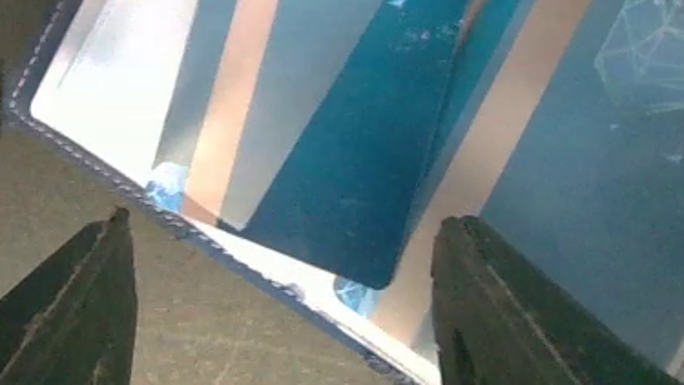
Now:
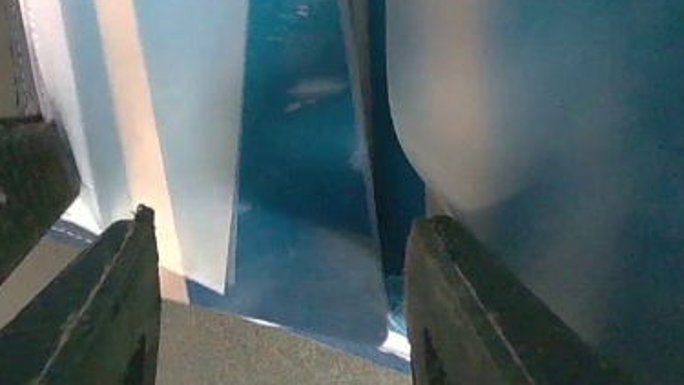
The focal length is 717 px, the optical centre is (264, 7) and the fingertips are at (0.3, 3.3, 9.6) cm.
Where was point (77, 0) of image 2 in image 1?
out of view
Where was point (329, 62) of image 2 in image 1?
[427, 75]
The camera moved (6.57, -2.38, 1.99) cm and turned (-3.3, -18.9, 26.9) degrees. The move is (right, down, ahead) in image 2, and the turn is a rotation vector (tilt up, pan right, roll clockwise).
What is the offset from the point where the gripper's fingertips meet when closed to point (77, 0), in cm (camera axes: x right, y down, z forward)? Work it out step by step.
Match in image 1: out of view, so can't triangulate
Depth ≈ 11.0 cm
Right of the camera = (x - centre x) · depth / focal length = (77 - 264) · 11.0 / 717 = -2.9 cm
Down from the camera = (y - centre y) · depth / focal length = (0 - 7) · 11.0 / 717 = -0.1 cm
Offset = (right, down, depth) - fingertips = (-2.9, -0.1, 11.0) - (0.3, 3.3, 9.6) = (-3.2, -3.4, 1.4) cm
Between the fingers? no
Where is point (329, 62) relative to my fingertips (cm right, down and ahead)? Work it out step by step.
Match in image 1: (427, 75)
Lens distortion: small
Without the rotation = (427, 75) rotated by (3.3, 18.9, -26.9) degrees = (703, -112)
Disparity in x = 703 - 329 = 374 px
Pixels from centre = 703 - 264 = 439 px
Depth = (focal length · move right - pixels from centre · move ahead) / disparity = (717 · 6.57 - 439 · 1.99) / 374 = (4710.69 - 873.61) / 374 = 3837.08 / 374 = 10.3 cm
Right of the camera = (x - centre x) · depth / focal length = (329 - 264) · 10.3 / 717 = 0.9 cm
Down from the camera = (y - centre y) · depth / focal length = (62 - 7) · 10.3 / 717 = 0.8 cm
Offset = (right, down, depth) - fingertips = (0.9, 0.8, 10.3) - (0.3, 3.3, 9.6) = (0.6, -2.5, 0.7) cm
Between the fingers? no
